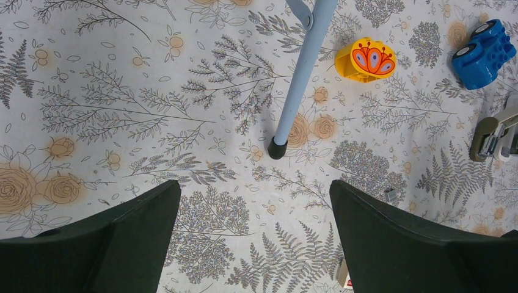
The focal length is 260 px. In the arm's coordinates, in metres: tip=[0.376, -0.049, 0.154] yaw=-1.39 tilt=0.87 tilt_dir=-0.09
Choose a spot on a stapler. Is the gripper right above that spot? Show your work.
Stapler: at (495, 137)
Where the gripper would land: (217, 161)
Gap right in the image ≈ 0.403 m
Gap up in the image ≈ 0.027 m
Image right, in the arm's axes = (cos(yaw), sin(yaw)) = (cos(-1.39), sin(-1.39)) = (0.180, -0.984)
Image up, in the arm's axes = (-sin(yaw), cos(yaw)) = (0.984, 0.180)
Move = gap right · image right + gap up · image up = 0.403 · (0.180, -0.984) + 0.027 · (0.984, 0.180) = (0.099, -0.392) m
New position = tip + move = (0.376, -0.049) + (0.099, -0.392) = (0.475, -0.441) m
Length of the move = √(0.099² + (-0.392)²) = 0.404 m
Lined up (within 0.02 m)? 0.404 ≥ 0.02, so no
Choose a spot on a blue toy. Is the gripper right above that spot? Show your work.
Blue toy: at (479, 59)
Where the gripper would land: (217, 161)
Gap right in the image ≈ 0.339 m
Gap up in the image ≈ 0.130 m
Image right, in the arm's axes = (cos(yaw), sin(yaw)) = (cos(-1.39), sin(-1.39)) = (0.180, -0.984)
Image up, in the arm's axes = (-sin(yaw), cos(yaw)) = (0.984, 0.180)
Move = gap right · image right + gap up · image up = 0.339 · (0.180, -0.984) + 0.130 · (0.984, 0.180) = (0.189, -0.310) m
New position = tip + move = (0.376, -0.049) + (0.189, -0.310) = (0.565, -0.359) m
Length of the move = √(0.189² + (-0.310)²) = 0.363 m
Lined up (within 0.02 m)? 0.363 ≥ 0.02, so no
